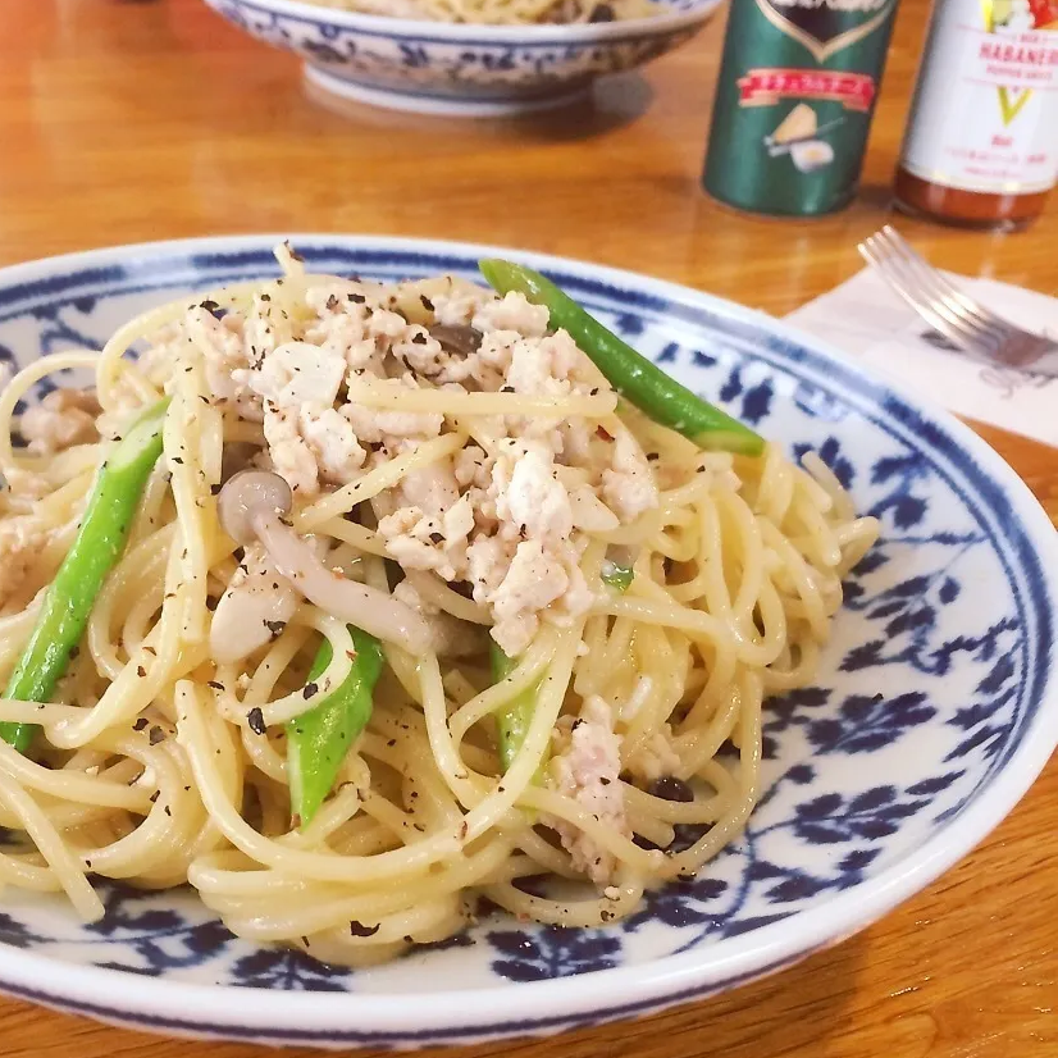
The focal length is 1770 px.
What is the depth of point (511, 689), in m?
0.298
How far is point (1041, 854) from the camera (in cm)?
30.8
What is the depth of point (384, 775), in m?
0.308
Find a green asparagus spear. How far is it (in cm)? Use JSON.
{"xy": [85, 569], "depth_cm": 30.6}
